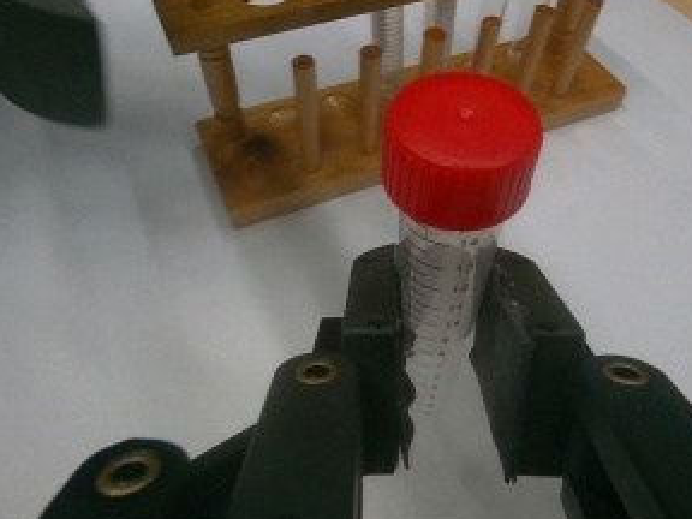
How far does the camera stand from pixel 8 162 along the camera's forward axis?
0.941 feet

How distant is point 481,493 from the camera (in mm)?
186

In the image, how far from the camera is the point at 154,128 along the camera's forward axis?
30.1cm

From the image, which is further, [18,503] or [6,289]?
[6,289]

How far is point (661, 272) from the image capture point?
0.239 metres

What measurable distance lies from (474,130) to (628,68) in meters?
0.340

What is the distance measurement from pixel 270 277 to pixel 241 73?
15.4 cm

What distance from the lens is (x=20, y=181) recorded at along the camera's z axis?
11.00 inches

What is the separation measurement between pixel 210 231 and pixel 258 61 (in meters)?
0.137

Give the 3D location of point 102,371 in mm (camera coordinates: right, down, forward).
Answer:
(-98, 45, 218)

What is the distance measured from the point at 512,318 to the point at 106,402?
184 millimetres

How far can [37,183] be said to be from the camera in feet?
0.911

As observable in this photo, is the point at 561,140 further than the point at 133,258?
Yes

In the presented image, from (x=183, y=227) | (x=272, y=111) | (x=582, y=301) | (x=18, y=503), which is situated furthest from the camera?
(x=272, y=111)

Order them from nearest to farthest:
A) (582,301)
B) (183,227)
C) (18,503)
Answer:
(18,503) < (582,301) < (183,227)

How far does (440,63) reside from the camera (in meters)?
0.237

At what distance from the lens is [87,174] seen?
0.282 metres

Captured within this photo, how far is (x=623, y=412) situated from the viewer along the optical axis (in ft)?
0.196

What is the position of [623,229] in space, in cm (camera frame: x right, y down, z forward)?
(14.1, -1.5, 25.5)

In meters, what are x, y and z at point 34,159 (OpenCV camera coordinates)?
(-0.163, -0.053, 0.288)

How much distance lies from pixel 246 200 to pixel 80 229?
0.082 meters

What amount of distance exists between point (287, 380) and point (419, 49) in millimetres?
321

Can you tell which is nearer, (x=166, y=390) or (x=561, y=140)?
(x=166, y=390)
